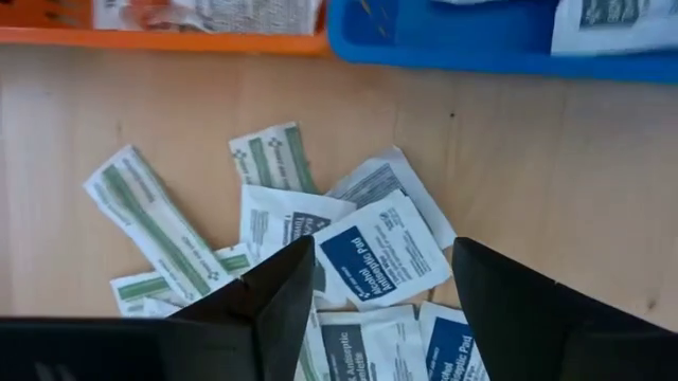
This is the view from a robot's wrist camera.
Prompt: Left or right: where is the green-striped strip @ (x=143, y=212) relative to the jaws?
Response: From what I can see, left.

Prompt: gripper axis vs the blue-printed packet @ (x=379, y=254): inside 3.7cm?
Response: Yes

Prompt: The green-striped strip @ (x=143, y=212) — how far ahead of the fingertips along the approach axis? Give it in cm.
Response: Roughly 6.3cm.

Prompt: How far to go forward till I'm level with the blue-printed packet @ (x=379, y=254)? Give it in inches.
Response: 1.4in.

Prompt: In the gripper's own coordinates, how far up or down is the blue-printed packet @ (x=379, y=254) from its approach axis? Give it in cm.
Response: It's 2.1cm down.

